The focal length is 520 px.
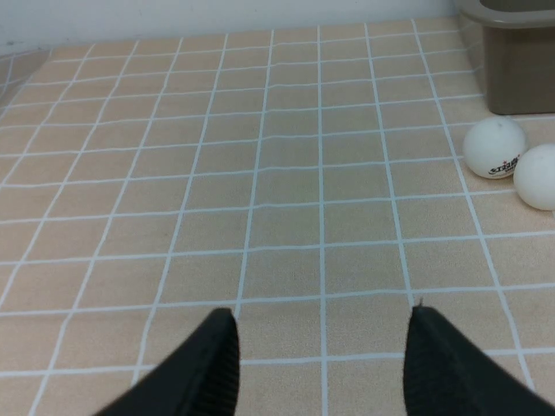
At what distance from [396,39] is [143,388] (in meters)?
0.484

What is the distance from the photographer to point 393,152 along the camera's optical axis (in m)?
0.377

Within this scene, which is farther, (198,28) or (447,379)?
(198,28)

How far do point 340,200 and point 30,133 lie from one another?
0.279 meters

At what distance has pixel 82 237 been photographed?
35.3 centimetres

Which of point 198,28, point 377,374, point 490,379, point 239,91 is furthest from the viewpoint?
point 198,28

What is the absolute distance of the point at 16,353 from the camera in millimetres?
291

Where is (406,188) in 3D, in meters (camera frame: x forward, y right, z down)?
(0.348, 0.087, -0.014)

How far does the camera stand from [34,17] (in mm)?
584

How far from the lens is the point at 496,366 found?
87mm

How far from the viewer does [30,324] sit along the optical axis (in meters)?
0.305

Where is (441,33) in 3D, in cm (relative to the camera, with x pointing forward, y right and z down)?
(50.2, 15.9, -17.0)

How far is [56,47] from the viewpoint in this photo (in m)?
0.583

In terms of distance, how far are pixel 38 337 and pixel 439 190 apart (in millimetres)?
257

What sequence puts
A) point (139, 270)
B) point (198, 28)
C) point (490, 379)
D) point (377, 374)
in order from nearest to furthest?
point (490, 379)
point (377, 374)
point (139, 270)
point (198, 28)

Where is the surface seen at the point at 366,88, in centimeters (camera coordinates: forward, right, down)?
(44.7, 7.7, -10.3)

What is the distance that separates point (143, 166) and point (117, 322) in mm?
143

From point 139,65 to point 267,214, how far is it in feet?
0.872

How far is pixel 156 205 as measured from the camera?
14.48 inches

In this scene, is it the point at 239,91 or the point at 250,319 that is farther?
the point at 239,91

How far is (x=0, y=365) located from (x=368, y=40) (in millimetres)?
408

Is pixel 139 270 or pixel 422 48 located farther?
pixel 422 48

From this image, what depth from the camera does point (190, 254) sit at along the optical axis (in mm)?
329
